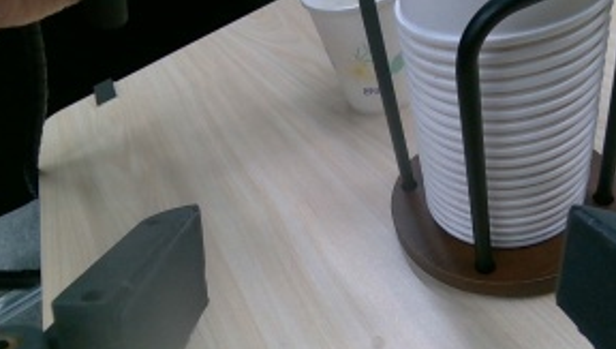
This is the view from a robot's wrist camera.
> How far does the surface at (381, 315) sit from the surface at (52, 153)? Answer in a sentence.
My estimate is 35.3 centimeters.
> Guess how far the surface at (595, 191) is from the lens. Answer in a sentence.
It's about 19.9 centimeters away.
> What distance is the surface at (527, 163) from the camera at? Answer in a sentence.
It's 16.5 centimeters away.
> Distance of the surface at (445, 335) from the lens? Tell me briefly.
Estimated at 19.0 centimeters.
